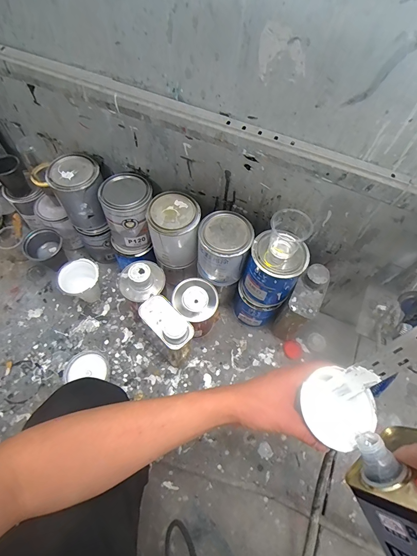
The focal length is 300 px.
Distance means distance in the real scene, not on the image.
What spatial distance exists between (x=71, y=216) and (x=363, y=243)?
2.192 feet

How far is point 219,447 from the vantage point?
2.173 feet

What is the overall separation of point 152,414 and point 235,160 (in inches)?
16.34

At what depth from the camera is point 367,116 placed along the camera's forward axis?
38.0 cm

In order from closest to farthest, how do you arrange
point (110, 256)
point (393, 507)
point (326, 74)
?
1. point (393, 507)
2. point (326, 74)
3. point (110, 256)

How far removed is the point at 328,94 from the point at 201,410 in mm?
414

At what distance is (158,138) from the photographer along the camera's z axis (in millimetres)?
558

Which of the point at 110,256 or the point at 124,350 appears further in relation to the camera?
the point at 110,256

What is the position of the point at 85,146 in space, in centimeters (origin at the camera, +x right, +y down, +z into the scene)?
(-26.9, -28.8, 66.4)

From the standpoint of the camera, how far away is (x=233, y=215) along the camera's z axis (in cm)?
61.2

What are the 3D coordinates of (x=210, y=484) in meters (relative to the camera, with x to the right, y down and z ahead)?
(0.004, 0.422, 0.629)

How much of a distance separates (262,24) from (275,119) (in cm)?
11.3

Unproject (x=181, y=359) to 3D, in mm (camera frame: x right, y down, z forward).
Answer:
(-65, 194, 733)

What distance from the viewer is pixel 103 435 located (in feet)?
1.03

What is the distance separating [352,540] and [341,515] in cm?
4.0

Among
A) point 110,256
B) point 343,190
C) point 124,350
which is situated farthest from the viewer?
point 110,256

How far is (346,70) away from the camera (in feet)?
1.15

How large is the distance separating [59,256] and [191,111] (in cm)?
58.8

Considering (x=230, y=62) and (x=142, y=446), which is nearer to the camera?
(x=142, y=446)

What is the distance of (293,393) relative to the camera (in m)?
0.36

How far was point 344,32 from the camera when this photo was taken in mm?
321

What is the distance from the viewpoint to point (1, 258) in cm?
84.8

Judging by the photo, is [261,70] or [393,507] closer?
[393,507]
